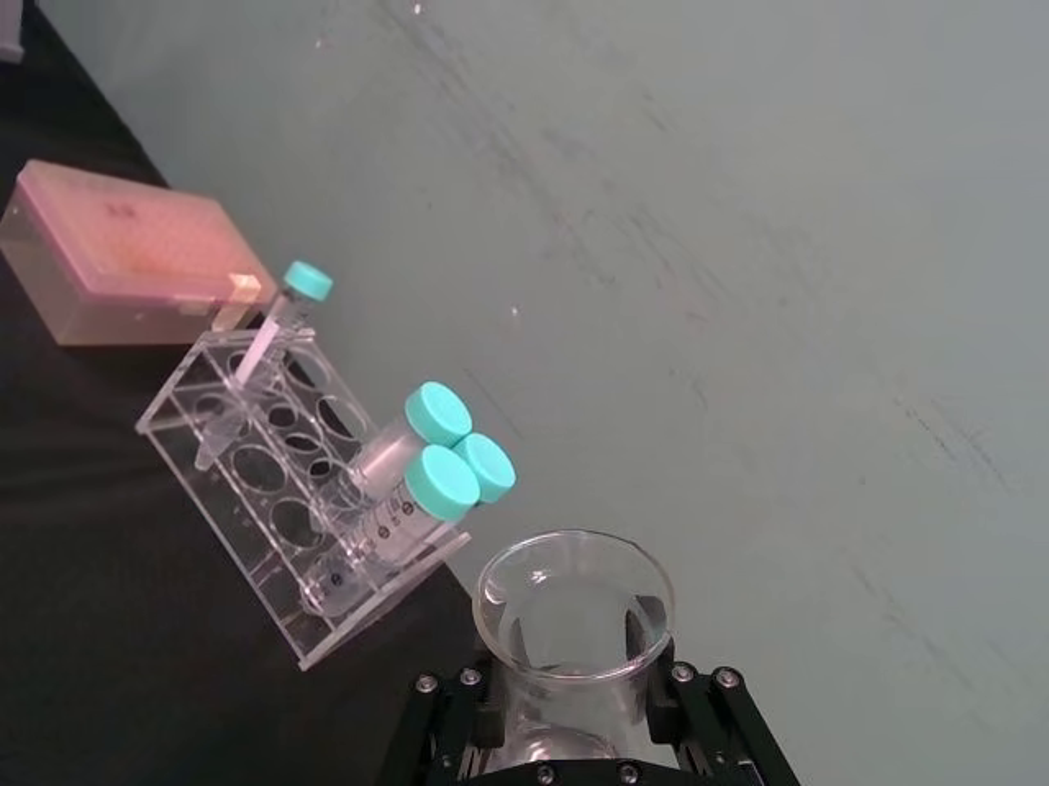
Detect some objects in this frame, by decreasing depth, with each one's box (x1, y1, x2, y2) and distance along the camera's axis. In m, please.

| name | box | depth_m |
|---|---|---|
| clear plastic tube rack | [136, 331, 469, 670] | 0.324 |
| pink pipette tip box | [0, 160, 275, 346] | 0.322 |
| tube with teal cap | [452, 432, 516, 506] | 0.313 |
| tube with teal cap | [195, 260, 333, 472] | 0.313 |
| tube with teal cap | [311, 382, 472, 532] | 0.311 |
| tube with teal cap | [302, 445, 480, 617] | 0.275 |

